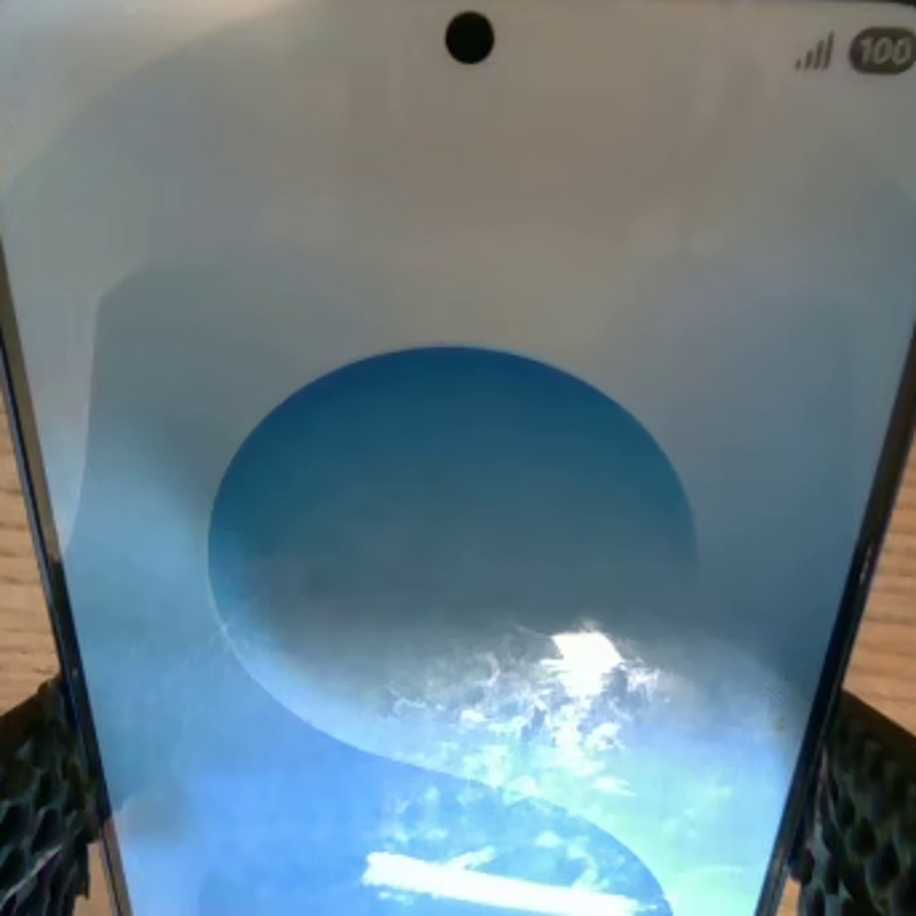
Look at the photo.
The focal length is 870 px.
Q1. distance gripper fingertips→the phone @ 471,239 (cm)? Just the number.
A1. 5.7

